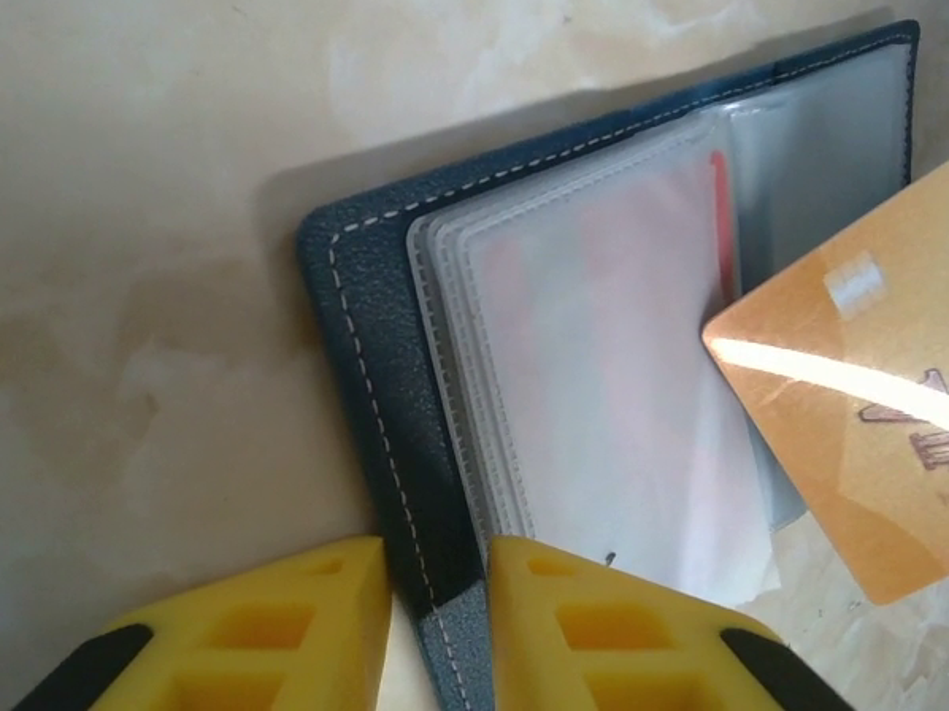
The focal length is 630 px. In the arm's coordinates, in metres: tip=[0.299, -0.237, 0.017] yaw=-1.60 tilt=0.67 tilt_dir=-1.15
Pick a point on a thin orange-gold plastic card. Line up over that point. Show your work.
Thin orange-gold plastic card: at (854, 410)
Spot straight below the gripper: (436, 563)
Offset right in the image: about 0.079 m
Offset up in the image: about 0.016 m
Image right, in the arm's axes = (cos(yaw), sin(yaw)) = (cos(-1.60), sin(-1.60)) = (-0.029, -1.000)
Image up, in the arm's axes = (-sin(yaw), cos(yaw)) = (1.000, -0.029)
Move = offset right * image right + offset up * image up = 0.079 * (-0.029, -1.000) + 0.016 * (1.000, -0.029) = (0.014, -0.079) m
Goal = tip + move = (0.299, -0.237) + (0.014, -0.079) = (0.313, -0.316) m
Distance to move = sqrt(0.014^2 + (-0.079)^2) = 0.080 m
Lined up before the move (within 0.02 m)? 0.080 >= 0.02, so no
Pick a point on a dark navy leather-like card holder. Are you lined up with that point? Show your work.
Dark navy leather-like card holder: at (370, 362)
Spot straight below the gripper: (436, 563)
Offset right in the image: about -0.011 m
Offset up in the image: about 0.033 m
Image right, in the arm's axes = (cos(yaw), sin(yaw)) = (cos(-1.60), sin(-1.60)) = (-0.029, -1.000)
Image up, in the arm's axes = (-sin(yaw), cos(yaw)) = (1.000, -0.029)
Move = offset right * image right + offset up * image up = -0.011 * (-0.029, -1.000) + 0.033 * (1.000, -0.029) = (0.033, 0.010) m
Goal = tip + move = (0.299, -0.237) + (0.033, 0.010) = (0.332, -0.227) m
Distance to move = sqrt(0.033^2 + 0.010^2) = 0.034 m
Lined up (within 0.02 m)? 0.034 >= 0.02, so no
